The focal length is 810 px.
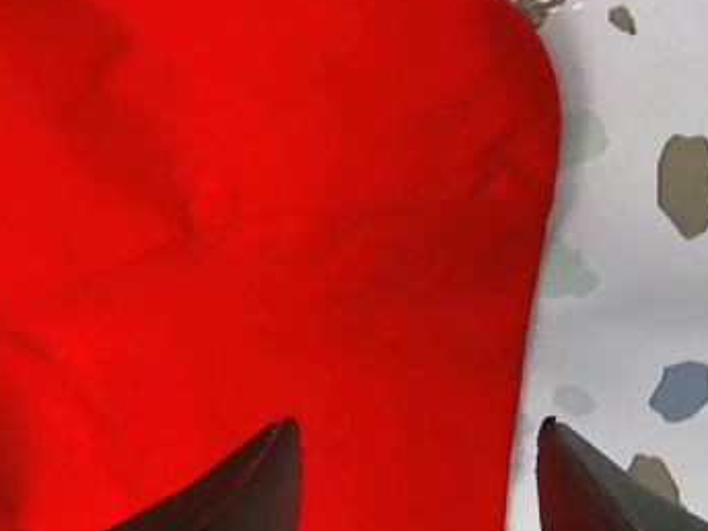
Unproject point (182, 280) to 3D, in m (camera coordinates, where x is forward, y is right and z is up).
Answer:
(0.203, -0.042, -0.004)

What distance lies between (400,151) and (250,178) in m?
0.04

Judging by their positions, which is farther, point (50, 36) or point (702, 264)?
point (50, 36)

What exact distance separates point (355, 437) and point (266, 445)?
7.7cm

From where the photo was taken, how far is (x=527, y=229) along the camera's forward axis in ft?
0.56

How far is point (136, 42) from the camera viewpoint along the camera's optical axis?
0.18 m

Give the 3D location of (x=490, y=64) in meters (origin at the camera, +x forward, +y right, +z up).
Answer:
(0.161, 0.027, 0.039)

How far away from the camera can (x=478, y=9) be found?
15.9 centimetres

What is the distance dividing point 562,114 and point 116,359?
0.13 metres

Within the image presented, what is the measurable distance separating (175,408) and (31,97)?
0.08m

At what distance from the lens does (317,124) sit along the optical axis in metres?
0.18

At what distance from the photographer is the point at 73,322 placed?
0.718ft

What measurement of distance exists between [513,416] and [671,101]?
7.8 cm

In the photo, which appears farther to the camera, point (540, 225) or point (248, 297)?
point (248, 297)

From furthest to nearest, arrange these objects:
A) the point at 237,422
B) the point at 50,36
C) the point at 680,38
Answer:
1. the point at 237,422
2. the point at 50,36
3. the point at 680,38

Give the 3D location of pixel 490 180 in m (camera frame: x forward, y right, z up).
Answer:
(0.169, 0.029, 0.018)

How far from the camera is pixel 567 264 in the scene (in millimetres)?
170

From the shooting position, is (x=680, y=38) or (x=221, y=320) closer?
(x=680, y=38)

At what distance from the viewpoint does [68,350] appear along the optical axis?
8.79 inches

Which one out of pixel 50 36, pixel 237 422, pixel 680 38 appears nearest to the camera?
pixel 680 38

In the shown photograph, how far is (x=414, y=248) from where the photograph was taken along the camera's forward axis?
7.08 inches

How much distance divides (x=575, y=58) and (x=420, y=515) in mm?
117

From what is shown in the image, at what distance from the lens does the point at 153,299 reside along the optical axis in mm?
208
